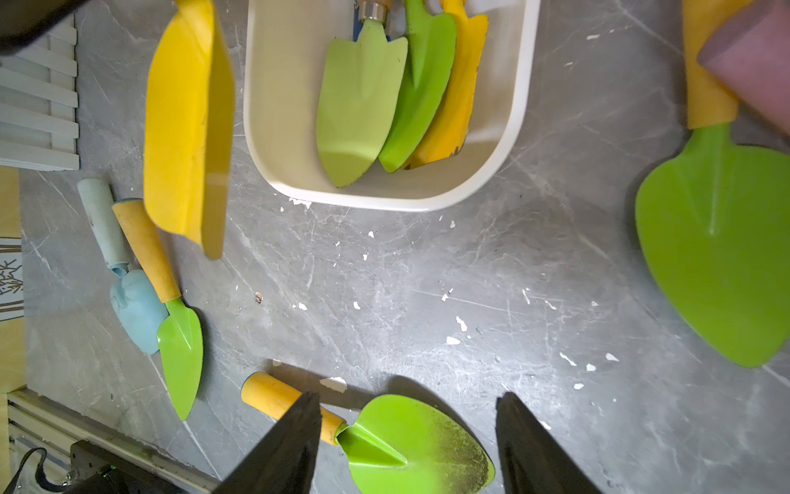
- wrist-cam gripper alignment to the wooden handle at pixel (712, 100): Right by 15.1 centimeters and up by 8.8 centimeters.
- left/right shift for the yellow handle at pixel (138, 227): Left by 26.1 centimeters.
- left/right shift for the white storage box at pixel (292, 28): Left by 7.6 centimeters.
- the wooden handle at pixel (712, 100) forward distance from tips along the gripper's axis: 8.9 centimeters.
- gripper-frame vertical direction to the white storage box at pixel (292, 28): Up.
